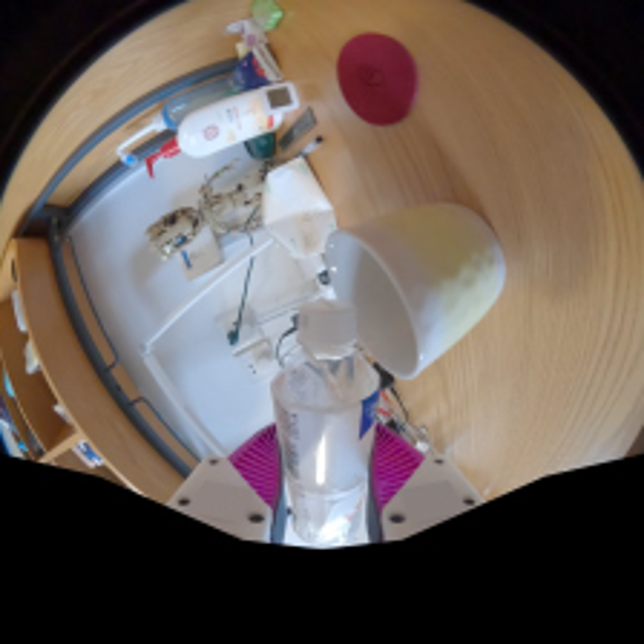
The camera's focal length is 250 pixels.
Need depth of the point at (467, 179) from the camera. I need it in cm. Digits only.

13.2

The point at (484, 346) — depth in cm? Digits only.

19.9

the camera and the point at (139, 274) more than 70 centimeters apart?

no

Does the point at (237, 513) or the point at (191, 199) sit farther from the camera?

point at (191, 199)

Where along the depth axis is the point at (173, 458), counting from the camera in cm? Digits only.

45.8

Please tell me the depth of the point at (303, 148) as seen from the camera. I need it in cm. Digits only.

30.9

